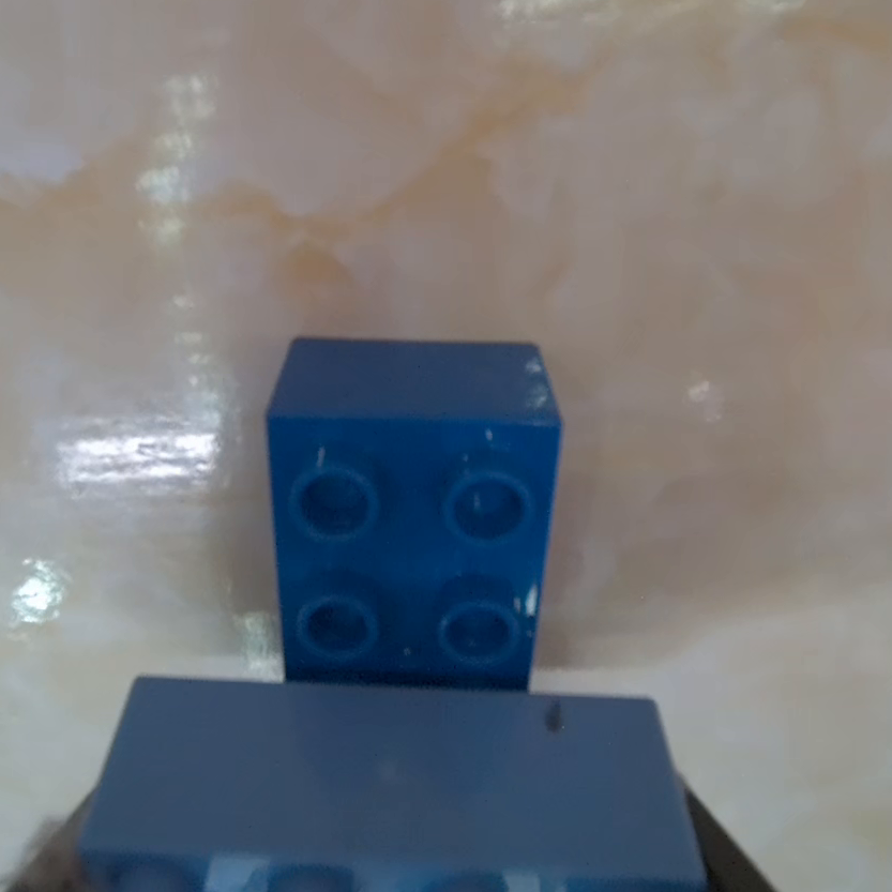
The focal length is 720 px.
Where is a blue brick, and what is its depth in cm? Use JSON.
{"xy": [411, 432], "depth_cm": 7.2}
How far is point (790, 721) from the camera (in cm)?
11.3
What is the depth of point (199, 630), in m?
0.108
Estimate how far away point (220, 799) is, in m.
0.072
